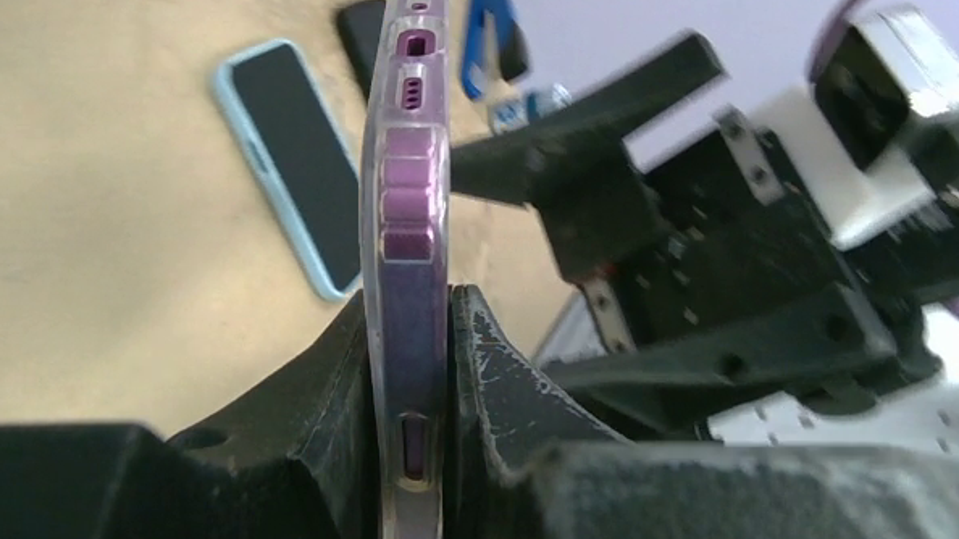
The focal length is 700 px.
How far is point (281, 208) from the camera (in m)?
0.39
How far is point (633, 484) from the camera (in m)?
0.03
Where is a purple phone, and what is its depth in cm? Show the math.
Pixel: (404, 199)
Edge pixels: (361, 269), (445, 269)
Size in the image = 445 − 361 = 84 px
Actual size ≈ 1.1 cm
Distance = focal length × actual size / size in the image = 700 × 1.1 / 84 = 9.2 cm
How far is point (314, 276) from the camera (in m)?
0.40
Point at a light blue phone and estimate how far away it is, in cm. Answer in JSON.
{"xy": [275, 110], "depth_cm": 39.3}
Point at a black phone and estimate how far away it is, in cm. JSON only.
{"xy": [360, 13], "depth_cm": 50.2}
